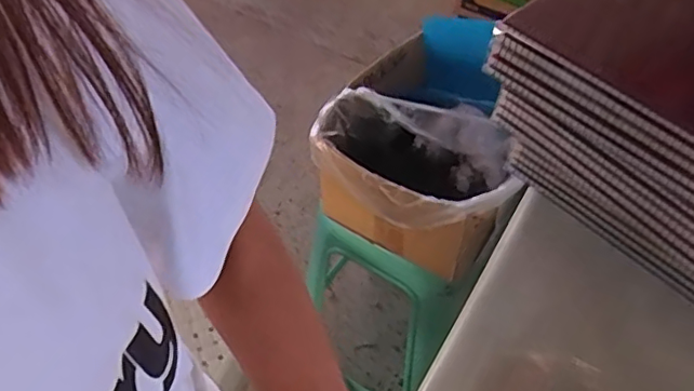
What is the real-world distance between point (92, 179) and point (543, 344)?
396 mm

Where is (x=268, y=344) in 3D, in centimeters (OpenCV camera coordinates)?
(-4.9, 9.5, 38.7)

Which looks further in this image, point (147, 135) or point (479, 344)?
point (479, 344)

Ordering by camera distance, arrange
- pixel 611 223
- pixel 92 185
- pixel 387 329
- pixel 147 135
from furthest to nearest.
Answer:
pixel 387 329, pixel 611 223, pixel 92 185, pixel 147 135

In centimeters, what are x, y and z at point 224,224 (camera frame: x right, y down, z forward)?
(-7.0, 1.7, 35.3)

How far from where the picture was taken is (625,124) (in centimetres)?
45.0

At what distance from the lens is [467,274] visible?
0.809 m

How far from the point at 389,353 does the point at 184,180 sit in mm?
1072

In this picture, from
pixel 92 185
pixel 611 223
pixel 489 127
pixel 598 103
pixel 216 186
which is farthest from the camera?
pixel 489 127

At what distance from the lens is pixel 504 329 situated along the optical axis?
0.503 m

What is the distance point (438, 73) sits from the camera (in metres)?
0.839

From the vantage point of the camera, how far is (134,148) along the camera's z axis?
0.628ft

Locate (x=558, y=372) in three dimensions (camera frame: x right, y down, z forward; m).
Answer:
(0.171, 0.143, 0.475)

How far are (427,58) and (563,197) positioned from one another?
1.171 ft

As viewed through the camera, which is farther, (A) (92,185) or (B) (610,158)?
(B) (610,158)

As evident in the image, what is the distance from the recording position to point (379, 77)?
85.8cm

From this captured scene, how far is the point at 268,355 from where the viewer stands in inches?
15.20

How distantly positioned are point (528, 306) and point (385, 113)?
1.097 feet

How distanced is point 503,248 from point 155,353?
0.369 meters

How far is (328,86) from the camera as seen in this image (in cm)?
190.0

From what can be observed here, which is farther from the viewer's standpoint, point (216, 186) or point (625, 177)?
point (625, 177)

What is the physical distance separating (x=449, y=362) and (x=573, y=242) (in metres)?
0.184

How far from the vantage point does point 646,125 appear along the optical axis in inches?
17.09
